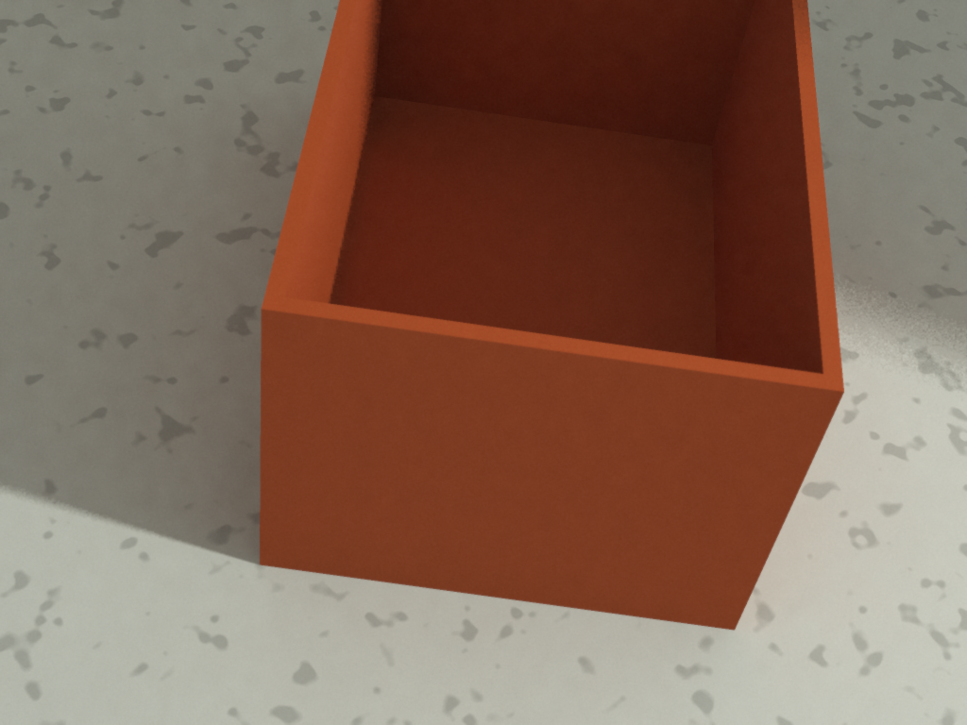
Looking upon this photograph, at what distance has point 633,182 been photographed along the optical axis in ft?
1.362

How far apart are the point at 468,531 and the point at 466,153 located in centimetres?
14.1

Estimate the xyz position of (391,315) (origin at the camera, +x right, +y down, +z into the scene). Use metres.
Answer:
(-0.016, -0.008, 0.266)

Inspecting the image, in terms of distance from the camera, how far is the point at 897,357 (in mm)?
387

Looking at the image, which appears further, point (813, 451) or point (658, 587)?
point (658, 587)

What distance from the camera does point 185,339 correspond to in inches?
14.33

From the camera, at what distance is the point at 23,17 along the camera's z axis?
17.18 inches

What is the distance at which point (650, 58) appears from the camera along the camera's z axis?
409 millimetres

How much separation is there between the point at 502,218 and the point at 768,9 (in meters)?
0.086

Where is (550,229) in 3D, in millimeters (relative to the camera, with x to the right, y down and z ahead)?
(18, -35, 399)

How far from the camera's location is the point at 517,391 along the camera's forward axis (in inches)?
10.81

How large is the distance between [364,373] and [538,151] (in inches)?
6.34

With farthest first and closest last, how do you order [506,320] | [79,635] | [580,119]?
[580,119], [506,320], [79,635]

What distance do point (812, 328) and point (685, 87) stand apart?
0.150m

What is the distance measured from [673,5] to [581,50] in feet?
0.093

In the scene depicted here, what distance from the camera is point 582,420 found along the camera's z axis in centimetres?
27.9

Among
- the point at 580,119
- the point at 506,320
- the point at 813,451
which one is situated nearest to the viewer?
the point at 813,451

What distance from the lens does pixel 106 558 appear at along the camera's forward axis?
0.322m

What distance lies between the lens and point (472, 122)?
1.391ft

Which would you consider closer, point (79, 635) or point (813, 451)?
point (813, 451)

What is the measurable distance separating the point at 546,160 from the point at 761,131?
0.076 m

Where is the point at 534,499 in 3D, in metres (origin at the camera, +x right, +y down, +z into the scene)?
(0.010, 0.027, 0.299)
